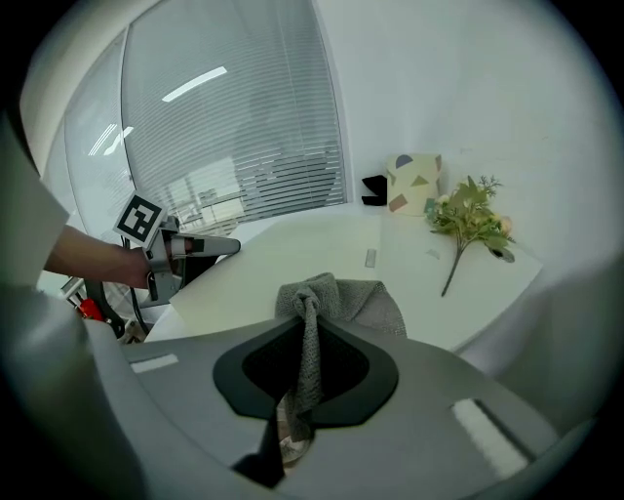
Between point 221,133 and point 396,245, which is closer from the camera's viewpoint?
point 396,245

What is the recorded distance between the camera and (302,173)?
1.932 ft

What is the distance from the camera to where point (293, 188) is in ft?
2.029

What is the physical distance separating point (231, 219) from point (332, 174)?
1.695 ft

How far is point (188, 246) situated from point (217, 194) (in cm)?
54.0

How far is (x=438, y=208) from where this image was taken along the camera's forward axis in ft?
1.014

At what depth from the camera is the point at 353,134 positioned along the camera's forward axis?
0.485 m

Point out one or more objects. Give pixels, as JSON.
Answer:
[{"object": "grey cloth", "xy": [357, 298]}]

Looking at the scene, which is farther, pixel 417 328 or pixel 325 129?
pixel 325 129

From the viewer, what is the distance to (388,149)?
51.2cm

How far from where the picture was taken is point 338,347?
7.2 centimetres

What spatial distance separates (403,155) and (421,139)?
220 mm

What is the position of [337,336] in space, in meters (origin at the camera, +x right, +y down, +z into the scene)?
(0.014, 0.049, 0.073)

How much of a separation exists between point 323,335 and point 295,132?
67.0cm

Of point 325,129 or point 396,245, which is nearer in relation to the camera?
point 396,245

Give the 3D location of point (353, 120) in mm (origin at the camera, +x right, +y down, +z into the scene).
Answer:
(159, -494, 459)

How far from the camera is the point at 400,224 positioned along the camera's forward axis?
36.7 cm

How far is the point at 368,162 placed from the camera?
0.539 meters
